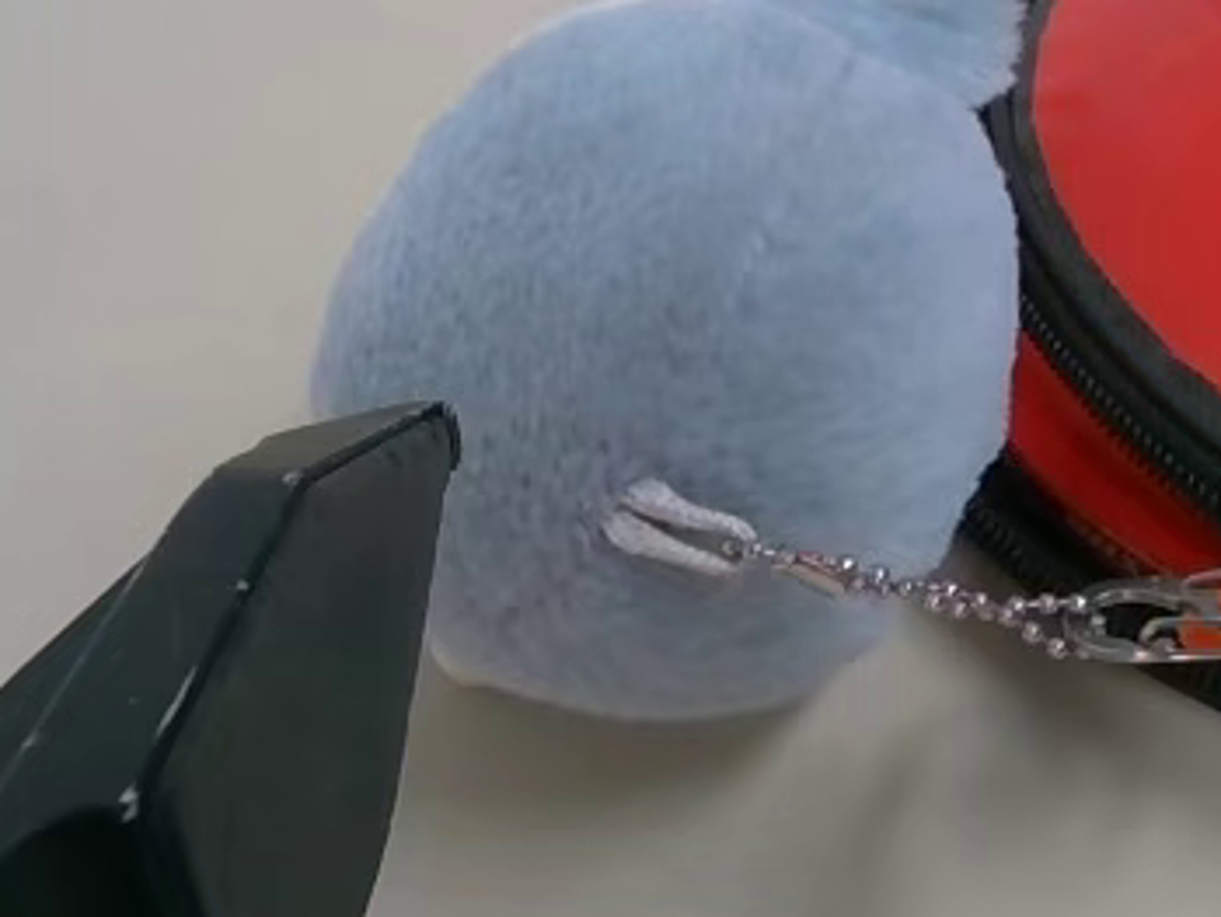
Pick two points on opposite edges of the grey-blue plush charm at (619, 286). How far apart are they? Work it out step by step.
True size ~ 6.5 cm
Edge pixels: (372, 218), (1004, 393)
Apparent size = sqrt((1004 - 372)**2 + (393 - 218)**2) = 656 px
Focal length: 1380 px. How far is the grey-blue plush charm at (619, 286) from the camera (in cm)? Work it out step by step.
Distance = focal length * true size / apparent size = 1380 * 6.5 / 656 = 13.7 cm
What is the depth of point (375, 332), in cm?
13.0
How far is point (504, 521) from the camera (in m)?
0.129
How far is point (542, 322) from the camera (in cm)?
12.7
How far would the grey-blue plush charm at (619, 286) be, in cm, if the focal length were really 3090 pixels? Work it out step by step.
Distance = focal length * true size / apparent size = 3090 * 6.5 / 656 = 30.6 cm
